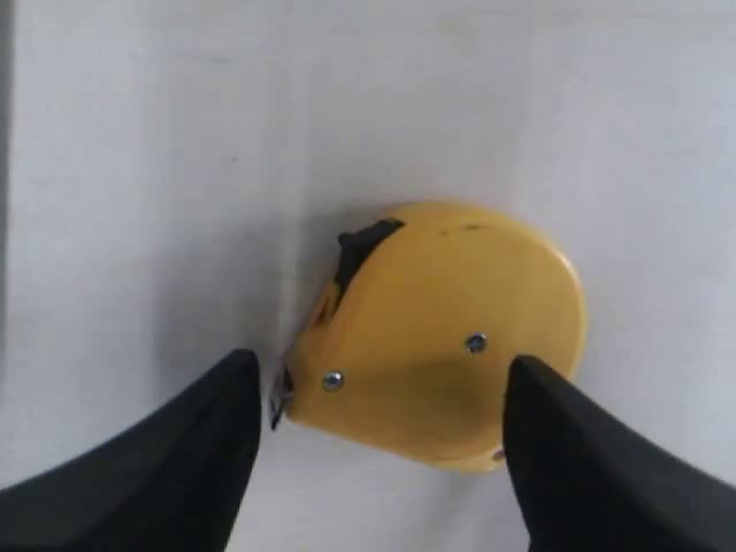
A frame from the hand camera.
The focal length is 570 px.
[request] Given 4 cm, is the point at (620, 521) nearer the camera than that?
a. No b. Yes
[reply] a.
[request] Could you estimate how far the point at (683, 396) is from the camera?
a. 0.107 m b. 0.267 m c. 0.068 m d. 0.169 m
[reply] d.
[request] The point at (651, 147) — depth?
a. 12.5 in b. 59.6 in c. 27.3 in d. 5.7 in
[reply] d.
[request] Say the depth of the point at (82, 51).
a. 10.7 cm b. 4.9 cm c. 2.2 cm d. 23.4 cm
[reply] a.
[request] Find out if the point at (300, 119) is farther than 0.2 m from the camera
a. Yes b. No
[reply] b.
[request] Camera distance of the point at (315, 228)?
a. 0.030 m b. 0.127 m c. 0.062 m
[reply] b.
